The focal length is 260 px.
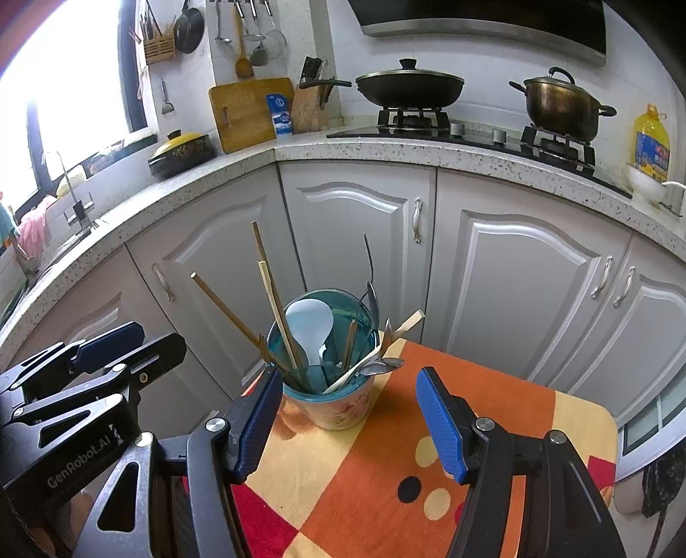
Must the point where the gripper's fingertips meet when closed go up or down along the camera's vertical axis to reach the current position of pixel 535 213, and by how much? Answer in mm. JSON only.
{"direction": "up", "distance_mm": 211}

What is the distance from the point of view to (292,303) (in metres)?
0.295

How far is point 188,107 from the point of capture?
699mm

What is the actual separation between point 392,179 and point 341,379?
448 millimetres

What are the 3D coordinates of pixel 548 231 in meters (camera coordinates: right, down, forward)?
(0.401, -0.144, 0.394)

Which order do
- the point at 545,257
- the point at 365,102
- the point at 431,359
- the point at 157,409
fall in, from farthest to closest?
the point at 365,102
the point at 157,409
the point at 545,257
the point at 431,359

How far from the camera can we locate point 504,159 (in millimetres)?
351

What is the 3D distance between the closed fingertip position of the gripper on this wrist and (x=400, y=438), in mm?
227

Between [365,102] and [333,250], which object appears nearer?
[333,250]

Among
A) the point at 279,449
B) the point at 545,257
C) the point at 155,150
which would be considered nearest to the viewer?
the point at 279,449

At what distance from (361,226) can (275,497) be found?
61.1 cm

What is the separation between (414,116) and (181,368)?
3.214 feet

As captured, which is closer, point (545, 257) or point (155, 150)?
point (545, 257)

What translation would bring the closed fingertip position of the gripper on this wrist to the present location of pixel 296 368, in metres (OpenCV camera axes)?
(-0.054, 0.033, 0.148)

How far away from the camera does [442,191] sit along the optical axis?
19.06 inches

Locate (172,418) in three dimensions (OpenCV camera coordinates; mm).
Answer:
(-508, 334, 601)

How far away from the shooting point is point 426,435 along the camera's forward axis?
297 millimetres

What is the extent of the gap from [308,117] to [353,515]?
1154 millimetres

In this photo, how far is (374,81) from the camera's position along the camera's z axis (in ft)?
1.691

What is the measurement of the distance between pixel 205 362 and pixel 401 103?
0.922 metres

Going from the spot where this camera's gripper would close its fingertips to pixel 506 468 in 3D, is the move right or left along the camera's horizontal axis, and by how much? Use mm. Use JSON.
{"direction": "right", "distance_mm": 42}

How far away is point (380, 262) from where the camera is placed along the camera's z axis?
2.305ft

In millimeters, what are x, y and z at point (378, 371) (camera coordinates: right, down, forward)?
(28, 58, 221)

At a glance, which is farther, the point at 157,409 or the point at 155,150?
the point at 155,150

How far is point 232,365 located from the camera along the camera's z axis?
77.6 cm

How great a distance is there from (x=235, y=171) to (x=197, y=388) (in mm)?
610

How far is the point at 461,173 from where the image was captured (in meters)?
0.434
